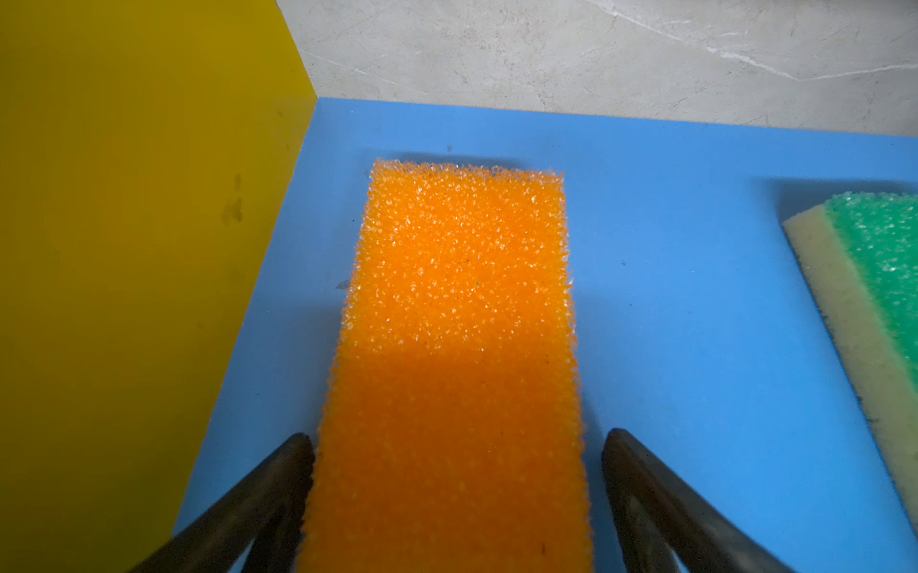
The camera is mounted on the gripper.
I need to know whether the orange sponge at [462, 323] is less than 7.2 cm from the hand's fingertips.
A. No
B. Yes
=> B.
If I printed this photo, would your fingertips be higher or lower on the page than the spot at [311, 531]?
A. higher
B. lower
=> A.
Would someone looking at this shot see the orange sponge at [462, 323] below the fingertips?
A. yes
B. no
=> B.
